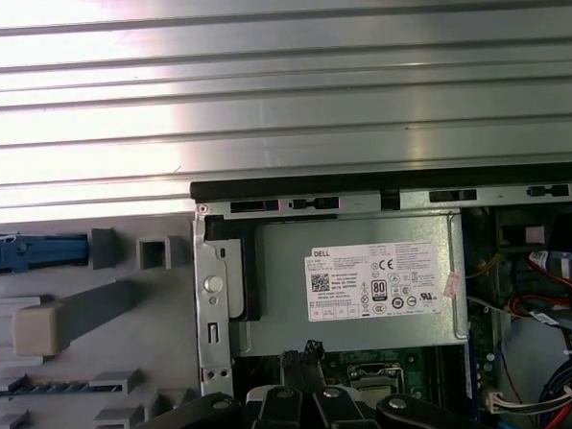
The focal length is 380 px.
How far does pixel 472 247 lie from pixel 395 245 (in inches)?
7.57

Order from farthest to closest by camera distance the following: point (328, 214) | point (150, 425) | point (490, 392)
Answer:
point (490, 392)
point (328, 214)
point (150, 425)

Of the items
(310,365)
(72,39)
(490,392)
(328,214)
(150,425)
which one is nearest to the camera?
(150,425)

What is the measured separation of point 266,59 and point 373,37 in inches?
4.38

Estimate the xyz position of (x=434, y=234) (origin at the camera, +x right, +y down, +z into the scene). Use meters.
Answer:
(0.086, 0.012, 0.221)

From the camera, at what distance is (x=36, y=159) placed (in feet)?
1.232

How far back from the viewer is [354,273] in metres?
0.220

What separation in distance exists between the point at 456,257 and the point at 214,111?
266 mm

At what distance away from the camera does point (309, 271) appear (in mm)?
219

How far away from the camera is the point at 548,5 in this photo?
393 millimetres

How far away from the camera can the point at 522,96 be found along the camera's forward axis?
38.9 centimetres

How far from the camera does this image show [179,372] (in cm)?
36.4

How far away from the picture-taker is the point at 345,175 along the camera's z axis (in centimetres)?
21.0

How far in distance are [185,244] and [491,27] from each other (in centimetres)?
38.0

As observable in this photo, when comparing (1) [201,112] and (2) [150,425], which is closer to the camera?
(2) [150,425]

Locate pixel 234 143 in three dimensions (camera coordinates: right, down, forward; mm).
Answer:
(-51, -71, 380)

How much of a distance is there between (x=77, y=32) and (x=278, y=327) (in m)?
0.365

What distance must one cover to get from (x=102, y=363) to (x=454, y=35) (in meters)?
0.482

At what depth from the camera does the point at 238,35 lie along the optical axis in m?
0.383

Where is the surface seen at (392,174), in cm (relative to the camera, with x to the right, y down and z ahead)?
(5.8, -2.2, 21.1)

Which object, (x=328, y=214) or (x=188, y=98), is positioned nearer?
(x=328, y=214)

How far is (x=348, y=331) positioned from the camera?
0.219 metres

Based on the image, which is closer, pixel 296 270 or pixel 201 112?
pixel 296 270
